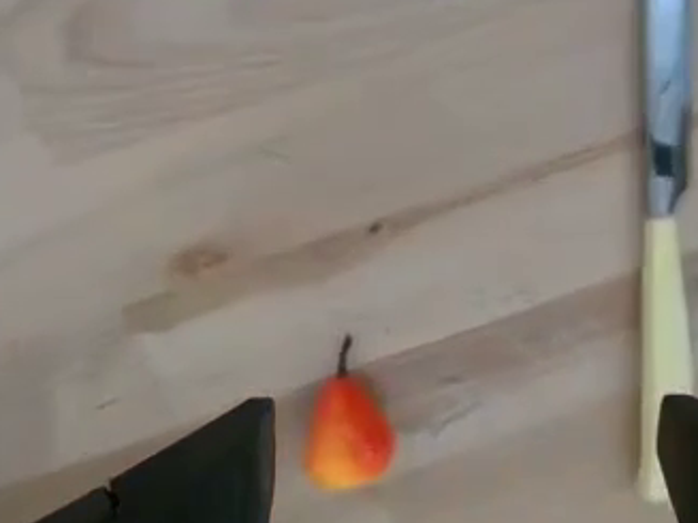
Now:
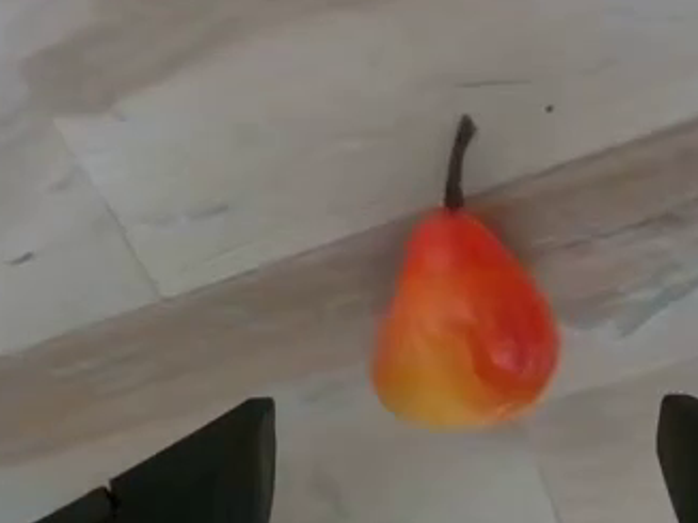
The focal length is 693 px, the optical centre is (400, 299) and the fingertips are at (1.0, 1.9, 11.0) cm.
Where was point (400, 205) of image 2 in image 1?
[315, 374]
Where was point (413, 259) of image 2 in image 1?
[323, 402]
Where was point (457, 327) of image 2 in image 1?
[346, 436]
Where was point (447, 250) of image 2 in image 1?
[340, 397]
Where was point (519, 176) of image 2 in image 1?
[374, 360]
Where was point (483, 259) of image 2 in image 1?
[358, 400]
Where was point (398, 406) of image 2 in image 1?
[316, 480]
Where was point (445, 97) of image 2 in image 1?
[337, 325]
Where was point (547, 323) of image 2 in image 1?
[390, 432]
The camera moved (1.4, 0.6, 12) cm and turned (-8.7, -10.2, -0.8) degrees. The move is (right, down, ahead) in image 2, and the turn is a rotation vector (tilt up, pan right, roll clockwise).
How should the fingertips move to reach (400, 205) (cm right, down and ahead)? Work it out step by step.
Same point in image 1: (315, 374)
Lens distortion: small
Corrected for the turn = (315, 374) rotated by (8.7, 10.2, 0.8) degrees = (439, 268)
Disparity in y = 268 − 205 = 63 px
Pixels from centre = 268 − 299 = -31 px
Depth = (focal length × move down − pixels from centre × move ahead) / disparity = (693 × 0.6 − (-31) × 12) / 63 = (415.8 − (-372)) / 63 = 787.8 / 63 = 12.5 cm
Right of the camera = (x − centre x) × depth / focal length = (400 − 400) × 12.5 / 693 = 0.0 cm
Down from the camera = (y − centre y) × depth / focal length = (205 − 299) × 12.5 / 693 = -1.7 cm
Offset = (right, down, depth) − fingertips = (0.0, -1.7, 12.5) − (1.0, 1.9, 11.0) = (-1.0, -3.6, 1.5) cm
Between the fingers? no
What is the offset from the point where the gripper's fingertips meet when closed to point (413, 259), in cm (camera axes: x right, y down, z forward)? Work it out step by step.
Same point in image 1: (323, 402)
Lens distortion: small, but there's too little parallax to triangulate reliably
Depth by eye ≈ 11.7 cm
Right of the camera = (x − centre x) × depth / focal length = (413 − 400) × 11.7 / 693 = 0.2 cm
Down from the camera = (y − centre y) × depth / focal length = (259 − 299) × 11.7 / 693 = -0.7 cm
Offset = (right, down, depth) − fingertips = (0.2, -0.7, 11.7) − (1.0, 1.9, 11.0) = (-0.8, -2.6, 0.7) cm
Between the fingers? no
